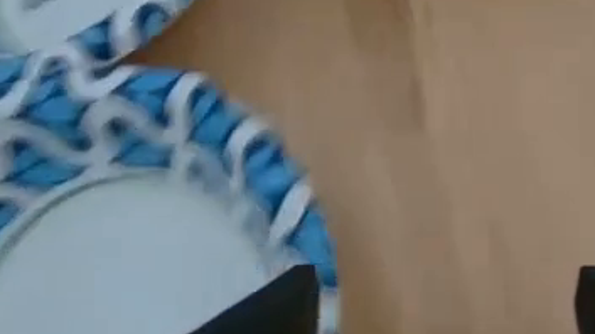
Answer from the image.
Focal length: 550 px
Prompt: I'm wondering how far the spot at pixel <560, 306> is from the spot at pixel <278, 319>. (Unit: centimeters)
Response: Best guess: 11.7 centimeters.

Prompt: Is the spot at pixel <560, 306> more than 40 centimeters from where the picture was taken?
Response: No.

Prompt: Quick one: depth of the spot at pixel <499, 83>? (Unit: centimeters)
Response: 19.2 centimeters or so.

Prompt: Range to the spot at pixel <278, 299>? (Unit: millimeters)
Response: Maybe 88 millimeters.

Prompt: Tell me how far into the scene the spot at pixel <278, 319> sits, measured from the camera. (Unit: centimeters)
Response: Roughly 8.2 centimeters from the viewpoint.

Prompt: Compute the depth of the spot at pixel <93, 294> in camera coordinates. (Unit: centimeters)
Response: It's about 21.9 centimeters away.

